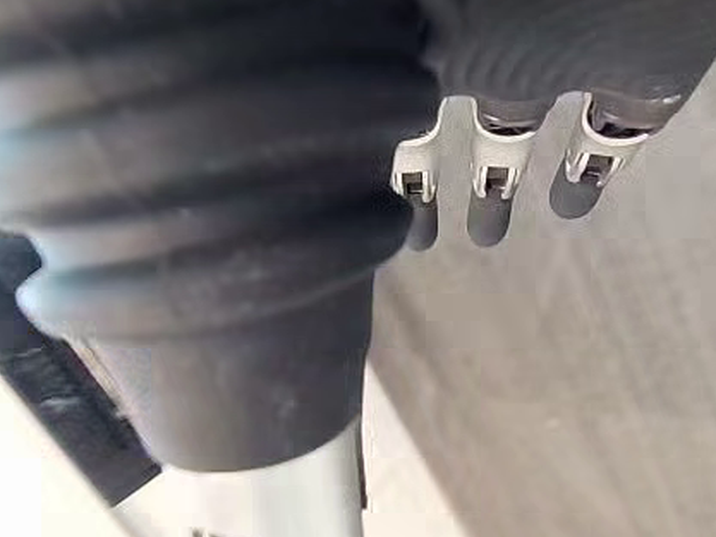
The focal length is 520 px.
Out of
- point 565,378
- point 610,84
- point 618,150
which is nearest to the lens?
point 610,84

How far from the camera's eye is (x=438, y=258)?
96.5 cm

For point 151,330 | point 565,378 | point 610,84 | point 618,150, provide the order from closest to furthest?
point 151,330 < point 610,84 < point 618,150 < point 565,378

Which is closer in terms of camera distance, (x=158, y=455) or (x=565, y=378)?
(x=158, y=455)

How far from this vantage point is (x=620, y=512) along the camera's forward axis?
963 mm

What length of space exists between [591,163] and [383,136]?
0.121 metres

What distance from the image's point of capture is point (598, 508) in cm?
100.1

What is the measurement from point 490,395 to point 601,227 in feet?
1.520

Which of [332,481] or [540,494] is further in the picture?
[540,494]

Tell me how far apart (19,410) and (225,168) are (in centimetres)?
122.5

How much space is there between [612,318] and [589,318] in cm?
3.4

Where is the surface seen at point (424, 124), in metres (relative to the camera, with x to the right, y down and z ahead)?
(0.009, -0.018, 0.071)

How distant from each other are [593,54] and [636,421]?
91.5 centimetres

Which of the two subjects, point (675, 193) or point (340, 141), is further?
point (675, 193)

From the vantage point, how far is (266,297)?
57 mm

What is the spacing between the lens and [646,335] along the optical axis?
2.495 ft

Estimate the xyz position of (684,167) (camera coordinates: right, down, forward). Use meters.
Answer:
(0.378, -0.114, 0.627)

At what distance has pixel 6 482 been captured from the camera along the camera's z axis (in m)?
1.015

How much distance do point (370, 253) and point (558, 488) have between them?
1172 millimetres

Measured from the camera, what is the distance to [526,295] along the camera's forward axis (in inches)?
34.20

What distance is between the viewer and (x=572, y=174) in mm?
174

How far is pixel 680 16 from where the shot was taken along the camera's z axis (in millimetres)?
82

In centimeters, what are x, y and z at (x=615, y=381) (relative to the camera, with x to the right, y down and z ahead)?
(42.1, 18.6, 83.5)
